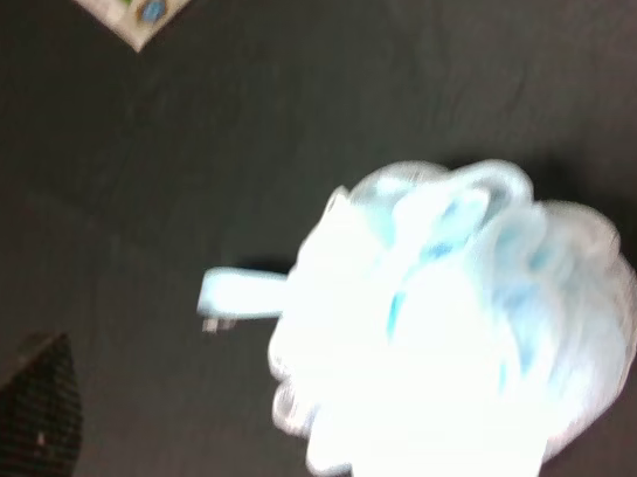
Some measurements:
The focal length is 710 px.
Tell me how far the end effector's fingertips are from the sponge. 0.13 m
